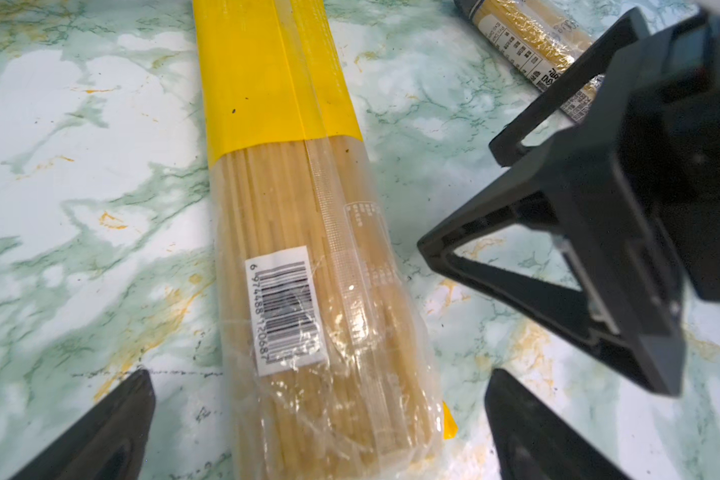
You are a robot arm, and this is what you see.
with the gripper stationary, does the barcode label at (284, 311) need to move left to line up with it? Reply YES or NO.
NO

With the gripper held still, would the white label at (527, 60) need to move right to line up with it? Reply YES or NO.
NO

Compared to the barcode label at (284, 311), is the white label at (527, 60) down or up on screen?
Up

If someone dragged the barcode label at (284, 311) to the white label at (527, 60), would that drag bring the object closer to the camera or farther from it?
Farther

